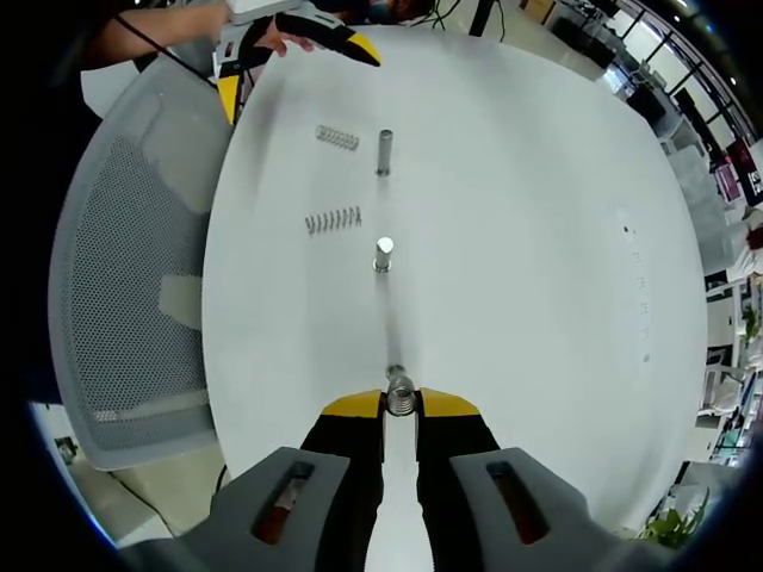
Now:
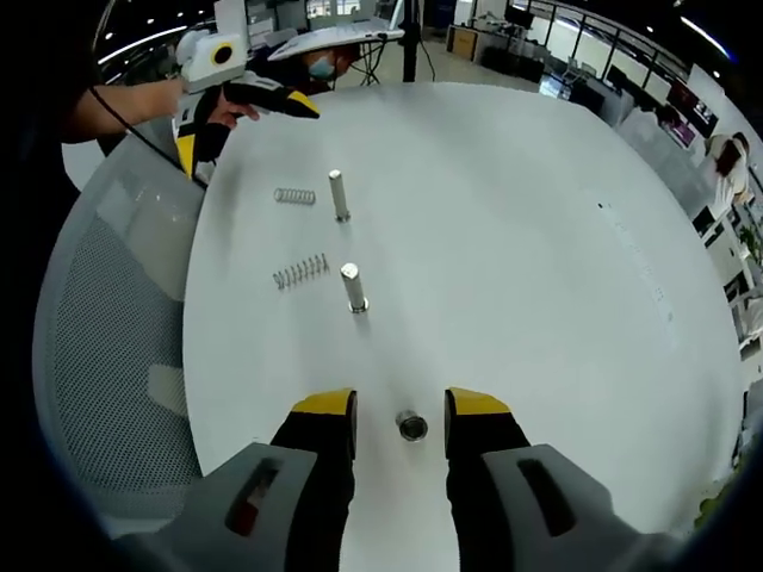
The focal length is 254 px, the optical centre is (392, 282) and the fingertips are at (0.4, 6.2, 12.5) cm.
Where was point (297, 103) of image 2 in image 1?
[358, 47]
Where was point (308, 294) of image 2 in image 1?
[336, 243]
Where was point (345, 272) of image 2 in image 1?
[380, 245]
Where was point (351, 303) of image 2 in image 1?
[376, 261]
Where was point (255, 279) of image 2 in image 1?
[284, 217]
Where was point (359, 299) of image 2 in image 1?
[384, 261]
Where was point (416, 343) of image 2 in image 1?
[423, 313]
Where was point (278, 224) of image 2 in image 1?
[315, 163]
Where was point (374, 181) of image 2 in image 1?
[422, 141]
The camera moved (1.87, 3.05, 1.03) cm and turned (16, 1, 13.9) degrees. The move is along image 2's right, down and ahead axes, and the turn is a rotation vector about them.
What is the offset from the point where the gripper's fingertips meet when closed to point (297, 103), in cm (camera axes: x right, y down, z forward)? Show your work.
Match in image 1: (358, 47)
Lens distortion: too large to triangulate
Estimated depth ≈ 19.1 cm
Right of the camera ≈ -9.3 cm
Down from the camera ≈ -17.7 cm
Offset = (right, down, depth) - fingertips = (-9.3, -17.7, 19.1) - (0.4, 6.2, 12.5) = (-9.7, -23.9, 6.6) cm
If I closed now, would that point be between the fingertips? no
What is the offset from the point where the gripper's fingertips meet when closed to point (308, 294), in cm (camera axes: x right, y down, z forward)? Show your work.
Match in image 1: (336, 243)
Lens distortion: small
With the camera's turn undone = (336, 243) rotated by (-16, -1, -13.9) degrees = (332, 329)
Parallax in y = 329 - 294 = 35 px
Pixels from centre = 329 - 282 = 47 px
Depth = (focal length × move down - pixels from centre × move ahead) / parallax = (254 × 3.05 - 47 × 1.03) / 35 = (774.7 - 48.41) / 35 = 726.29 / 35 = 20.8 cm
Right of the camera ≈ -7.1 cm
Down from the camera ≈ 1.0 cm
Offset = (right, down, depth) - fingertips = (-7.1, 1.0, 20.8) - (0.4, 6.2, 12.5) = (-7.5, -5.2, 8.3) cm
If I closed now, would that point be between the fingertips? no
